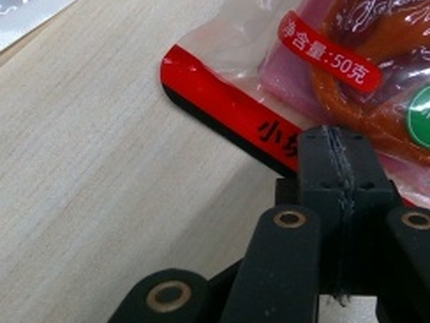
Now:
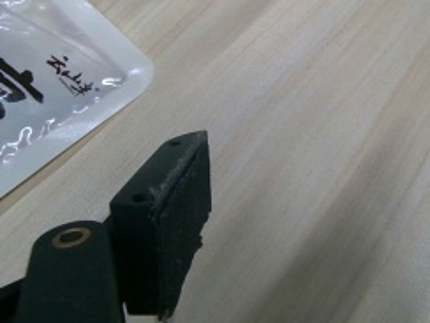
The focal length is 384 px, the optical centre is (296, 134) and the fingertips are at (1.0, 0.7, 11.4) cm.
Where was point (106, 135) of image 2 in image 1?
[39, 44]
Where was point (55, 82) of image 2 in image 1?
out of view
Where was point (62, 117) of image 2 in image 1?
out of view
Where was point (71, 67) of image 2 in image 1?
out of view
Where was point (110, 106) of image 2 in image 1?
[41, 10]
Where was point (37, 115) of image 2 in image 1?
out of view
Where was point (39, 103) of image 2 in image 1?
out of view
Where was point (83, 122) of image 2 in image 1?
[6, 30]
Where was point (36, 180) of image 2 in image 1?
out of view
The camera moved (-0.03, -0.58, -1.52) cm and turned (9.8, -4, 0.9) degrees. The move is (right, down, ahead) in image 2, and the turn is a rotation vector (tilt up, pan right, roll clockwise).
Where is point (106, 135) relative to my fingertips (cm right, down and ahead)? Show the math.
In image 1: (39, 44)
Lens distortion: small
Corrected for the turn = (39, 44) rotated by (-9.8, 4, -0.9) degrees = (81, 117)
Disparity in x = 81 − 106 = -25 px
Pixels from centre = 81 − 296 = -215 px
Depth = (focal length × move right − pixels from centre × move ahead) ÷ disparity = (384 × (-0.03) − (-215) × (-1.52)) ÷ (-25) = (-11.52 − 326.8) ÷ (-25) = -338.32 ÷ (-25) = 13.5 cm
Right of the camera = (x − centre x) × depth ÷ focal length = (106 − 296) × 13.5 ÷ 384 = -6.7 cm
Down from the camera = (y − centre y) × depth ÷ focal length = (135 − 134) × 13.5 ÷ 384 = 0.0 cm
Offset = (right, down, depth) − fingertips = (-6.7, 0.0, 13.5) − (1.0, 0.7, 11.4) = (-7.7, -0.7, 2.1) cm
Between the fingers? no
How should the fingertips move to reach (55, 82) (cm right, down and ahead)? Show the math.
In image 1: out of view, so can't triangulate
Depth ≈ 13.2 cm
Right of the camera = (x − centre x) × depth ÷ focal length = (55 − 296) × 13.2 ÷ 384 = -8.3 cm
Down from the camera = (y − centre y) × depth ÷ focal length = (82 − 134) × 13.2 ÷ 384 = -1.8 cm
Offset = (right, down, depth) − fingertips = (-8.3, -1.8, 13.2) − (1.0, 0.7, 11.4) = (-9.3, -2.5, 1.8) cm
Between the fingers? no
